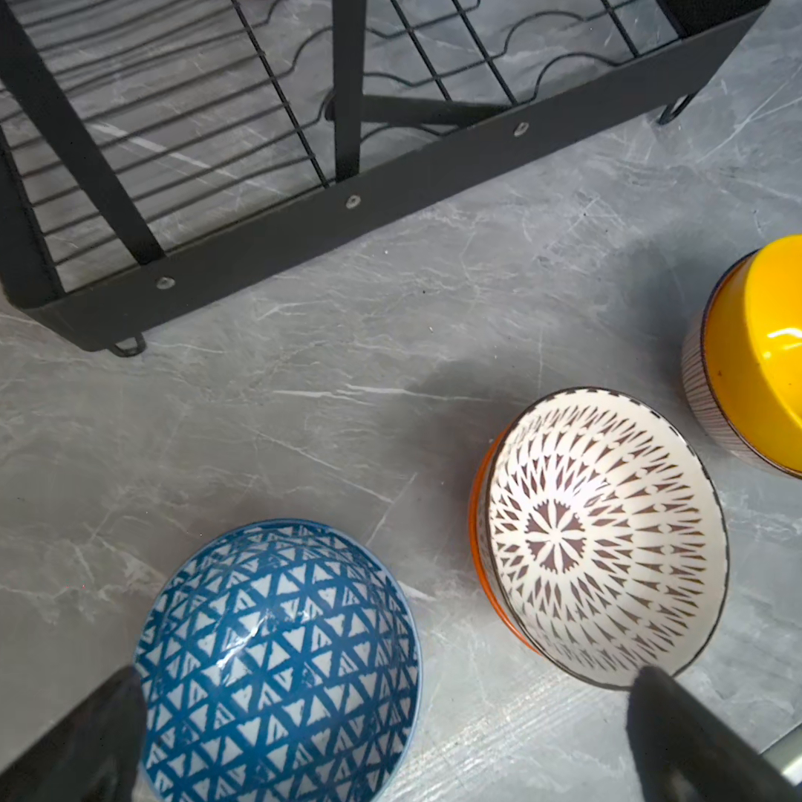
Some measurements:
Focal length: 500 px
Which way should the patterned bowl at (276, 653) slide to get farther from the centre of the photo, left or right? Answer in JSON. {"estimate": "left"}
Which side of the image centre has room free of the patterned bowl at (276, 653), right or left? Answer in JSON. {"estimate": "right"}
